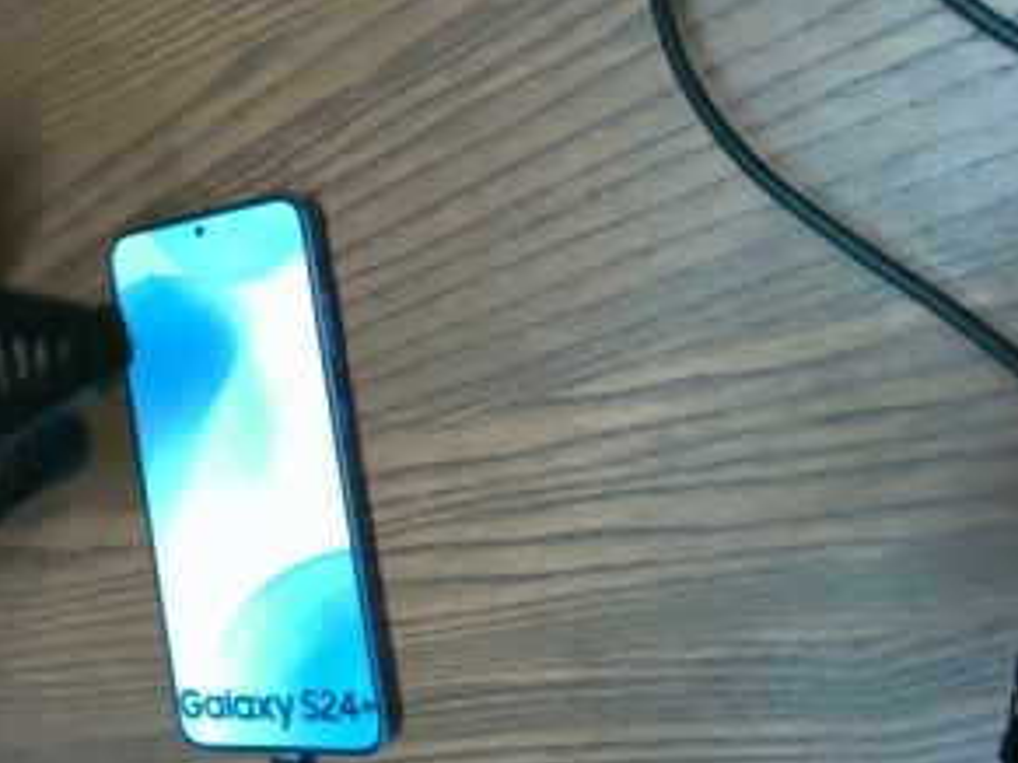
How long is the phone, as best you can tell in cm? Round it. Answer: 16
